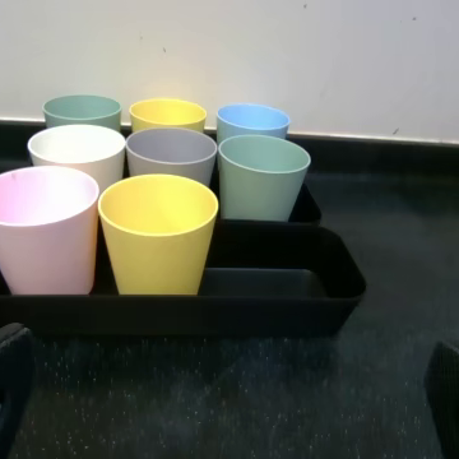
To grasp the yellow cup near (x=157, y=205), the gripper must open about 0.063 metres.
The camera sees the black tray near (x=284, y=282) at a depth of 0.336 metres.
